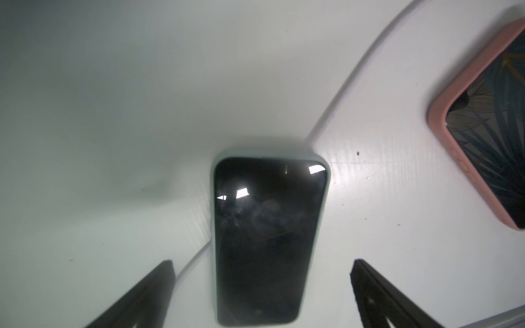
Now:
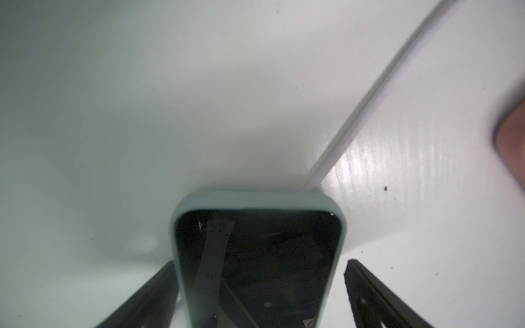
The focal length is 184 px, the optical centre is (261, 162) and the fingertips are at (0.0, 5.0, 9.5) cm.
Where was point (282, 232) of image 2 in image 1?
[287, 178]
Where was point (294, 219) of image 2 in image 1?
[296, 168]
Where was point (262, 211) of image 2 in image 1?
[274, 161]
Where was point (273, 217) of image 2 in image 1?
[282, 165]
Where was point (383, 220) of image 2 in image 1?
[357, 178]
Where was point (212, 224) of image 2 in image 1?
[237, 171]
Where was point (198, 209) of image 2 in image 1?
[232, 157]
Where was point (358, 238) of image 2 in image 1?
[339, 192]
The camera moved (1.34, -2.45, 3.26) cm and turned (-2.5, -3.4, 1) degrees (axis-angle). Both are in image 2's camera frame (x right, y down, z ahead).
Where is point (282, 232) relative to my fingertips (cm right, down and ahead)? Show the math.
Match in image 1: (287, 178)
Lens distortion: small
Corrected for the turn = (287, 178) rotated by (2.5, 3.4, -1) degrees = (298, 170)
Parallax in y = 170 - 232 = -62 px
Pixels from centre = 170 - 162 = 8 px
Depth = (focal length × move down - pixels from centre × move ahead) / parallax = (184 × (-2.45) - 8 × 3.26) / (-62) = (-450.8 - 26.08) / (-62) = -476.88 / (-62) = 7.7 cm
Right of the camera ≈ 0.9 cm
Down from the camera ≈ 2.7 cm
Offset = (right, down, depth) - fingertips = (0.9, 2.7, 7.7) - (0.0, 5.0, 9.5) = (0.9, -2.3, -1.8) cm
Would closing now pinch that exact spot? no
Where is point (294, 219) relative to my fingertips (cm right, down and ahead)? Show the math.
Match in image 1: (296, 168)
Lens distortion: small
Corrected for the turn = (296, 168) rotated by (2.5, 3.4, -1) degrees = (307, 159)
Parallax in y = 159 - 219 = -60 px
Pixels from centre = 159 - 162 = -3 px
Depth = (focal length × move down - pixels from centre × move ahead) / parallax = (184 × (-2.45) - (-3) × 3.26) / (-60) = (-450.8 - (-9.78)) / (-60) = -441.02 / (-60) = 7.4 cm
Right of the camera ≈ 1.3 cm
Down from the camera ≈ 2.1 cm
Offset = (right, down, depth) - fingertips = (1.3, 2.1, 7.4) - (0.0, 5.0, 9.5) = (1.3, -2.9, -2.1) cm
Would closing now pinch that exact spot? no
